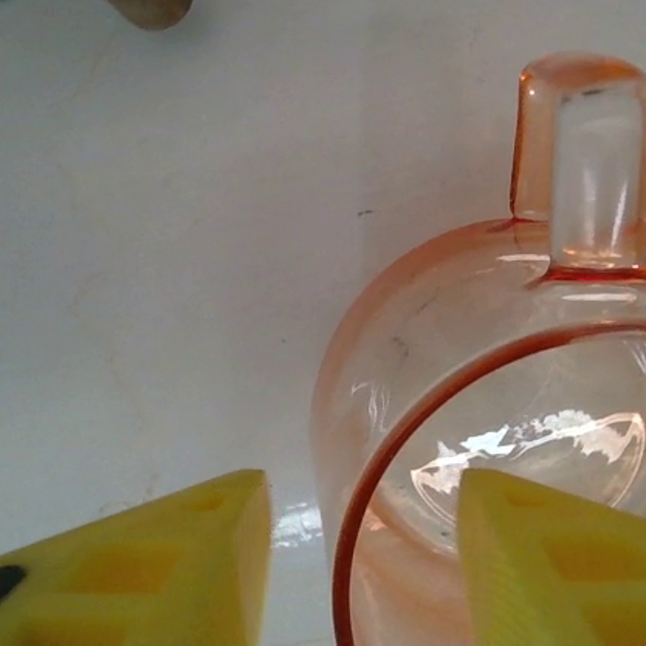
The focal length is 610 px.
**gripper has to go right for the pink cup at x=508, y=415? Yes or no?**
yes

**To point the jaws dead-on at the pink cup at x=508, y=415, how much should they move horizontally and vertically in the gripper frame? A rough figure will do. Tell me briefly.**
Shift 4 cm right and 3 cm down.

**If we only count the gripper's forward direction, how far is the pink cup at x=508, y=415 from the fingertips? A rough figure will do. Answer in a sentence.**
Moving straight along its axis, the tool tip reaches the level of the pink cup at x=508, y=415 after 6 cm.

